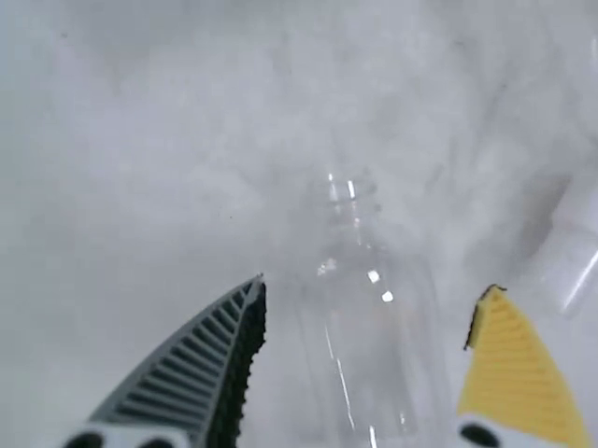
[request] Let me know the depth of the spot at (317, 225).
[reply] approx. 148 millimetres
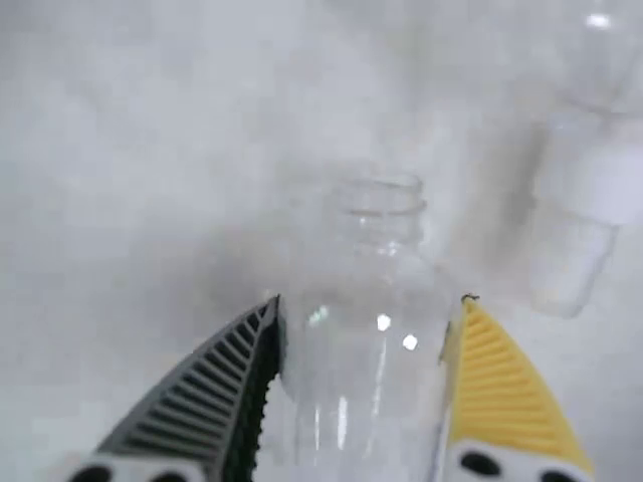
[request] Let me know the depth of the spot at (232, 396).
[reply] approx. 93 millimetres
